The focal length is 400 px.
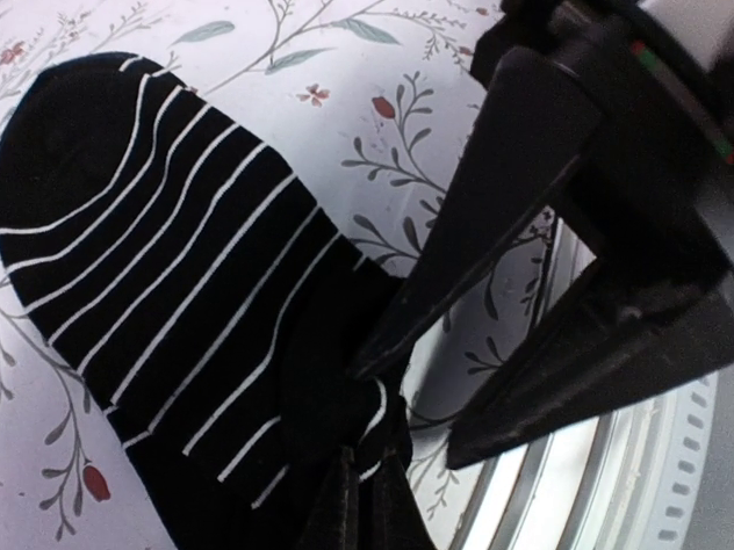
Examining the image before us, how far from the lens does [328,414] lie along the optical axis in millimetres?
94

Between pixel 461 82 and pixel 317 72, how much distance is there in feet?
0.199

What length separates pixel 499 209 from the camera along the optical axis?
0.067 meters

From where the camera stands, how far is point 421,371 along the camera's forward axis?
0.112 meters

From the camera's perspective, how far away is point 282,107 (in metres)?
0.126

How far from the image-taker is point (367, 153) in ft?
0.421

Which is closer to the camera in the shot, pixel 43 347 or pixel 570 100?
pixel 570 100

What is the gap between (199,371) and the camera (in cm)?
9.3

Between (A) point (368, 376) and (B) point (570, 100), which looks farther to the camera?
(A) point (368, 376)

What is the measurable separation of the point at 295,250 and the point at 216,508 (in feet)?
0.242

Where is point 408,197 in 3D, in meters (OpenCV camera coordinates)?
(0.013, -0.025, 0.127)

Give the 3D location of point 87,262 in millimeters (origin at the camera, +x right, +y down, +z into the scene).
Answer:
(-78, -3, 92)

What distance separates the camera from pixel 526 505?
0.108 meters

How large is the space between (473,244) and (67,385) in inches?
4.34

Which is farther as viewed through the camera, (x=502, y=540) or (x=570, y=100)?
(x=502, y=540)

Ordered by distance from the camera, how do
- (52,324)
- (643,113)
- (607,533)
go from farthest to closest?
1. (607,533)
2. (52,324)
3. (643,113)

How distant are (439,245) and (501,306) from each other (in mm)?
62

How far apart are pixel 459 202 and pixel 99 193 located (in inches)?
3.95

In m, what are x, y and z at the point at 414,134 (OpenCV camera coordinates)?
(0.017, -0.051, 0.136)

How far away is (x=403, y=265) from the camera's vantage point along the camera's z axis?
12.0 cm

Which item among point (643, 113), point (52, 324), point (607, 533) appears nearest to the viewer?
point (643, 113)

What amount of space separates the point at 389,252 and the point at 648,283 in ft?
0.242

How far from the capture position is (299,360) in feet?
0.327
